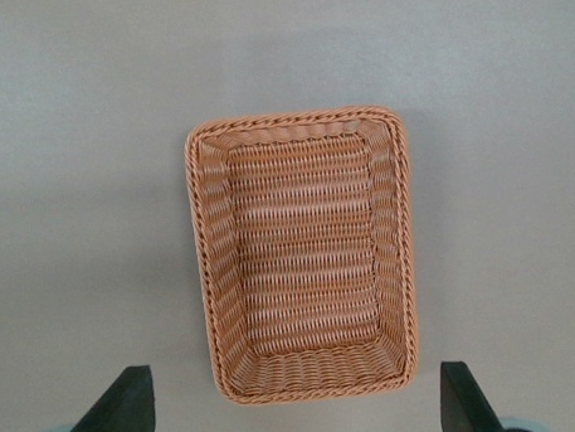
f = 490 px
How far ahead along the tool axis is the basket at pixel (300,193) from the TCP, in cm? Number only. 44
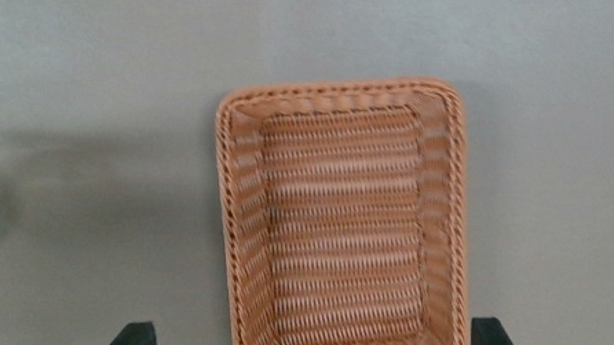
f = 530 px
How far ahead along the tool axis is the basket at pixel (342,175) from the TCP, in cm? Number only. 42
